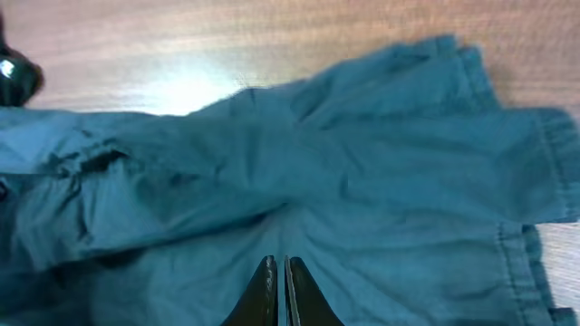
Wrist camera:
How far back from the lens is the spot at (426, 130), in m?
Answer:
About 0.178 m.
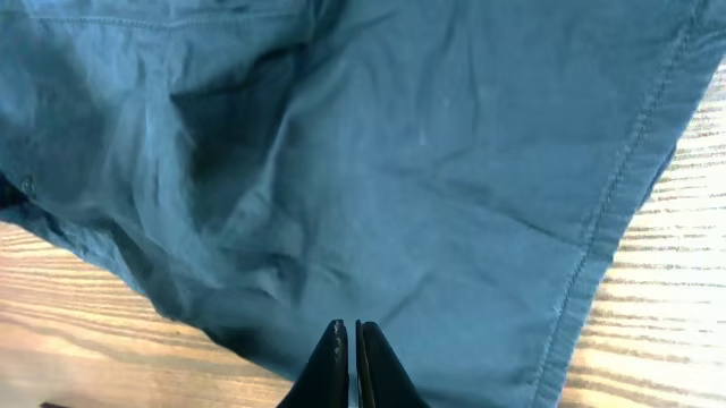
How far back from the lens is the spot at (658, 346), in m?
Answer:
About 0.172 m.
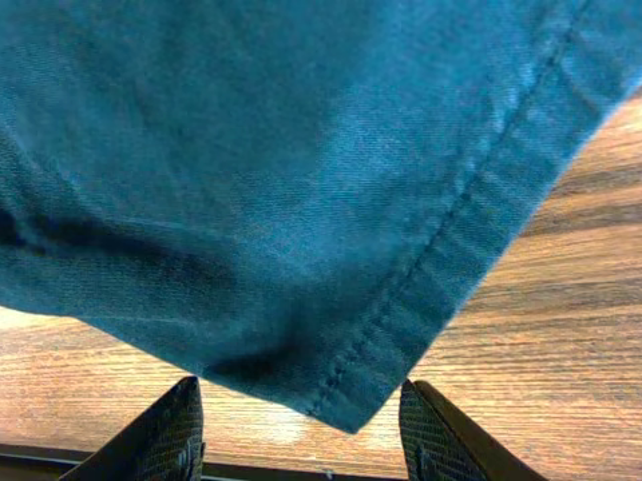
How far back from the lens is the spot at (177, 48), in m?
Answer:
About 0.072 m.
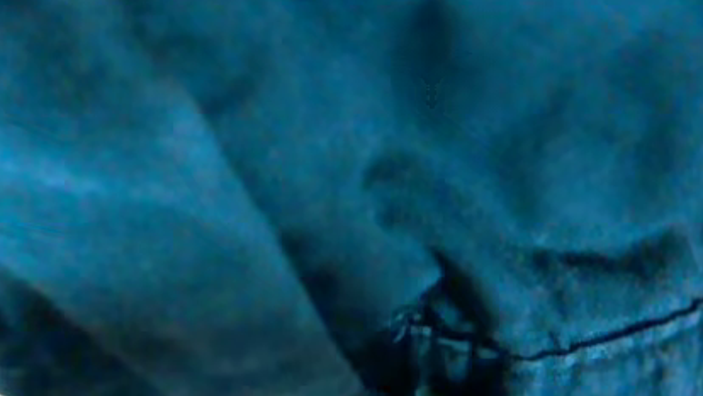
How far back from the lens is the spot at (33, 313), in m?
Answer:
About 0.079 m.
